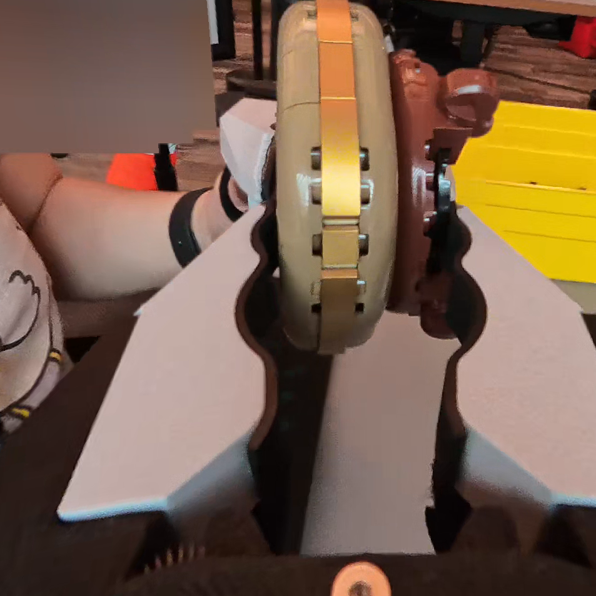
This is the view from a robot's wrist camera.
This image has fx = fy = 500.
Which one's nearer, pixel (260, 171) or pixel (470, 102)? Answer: Pixel (470, 102) is nearer.
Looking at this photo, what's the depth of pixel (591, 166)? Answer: Approximately 54.8 cm.
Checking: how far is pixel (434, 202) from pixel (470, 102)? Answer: I'd say 2.6 cm.
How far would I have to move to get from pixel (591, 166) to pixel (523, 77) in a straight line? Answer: 331.6 cm or so.
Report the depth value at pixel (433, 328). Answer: It's 13.9 cm away.
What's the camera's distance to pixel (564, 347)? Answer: I'd say 8.0 cm.
